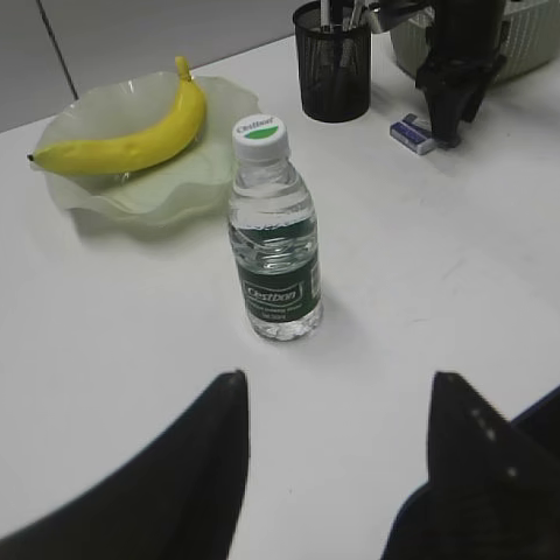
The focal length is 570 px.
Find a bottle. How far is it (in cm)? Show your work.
Position in the image: (271, 207)
Opposite edges: (229, 229), (316, 225)
Span in pixels = sqrt((316 - 229)^2 + (229 - 225)^2) = 87 px
Physical span ≈ 5.6 cm
Distance = focal length * physical span / span in pixels = 570 * 5.6 / 87 = 36.7 cm
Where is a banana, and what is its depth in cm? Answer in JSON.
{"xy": [139, 151], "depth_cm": 55.6}
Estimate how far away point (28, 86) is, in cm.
63.8
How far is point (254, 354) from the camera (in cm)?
42.7
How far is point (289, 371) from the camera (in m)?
0.415
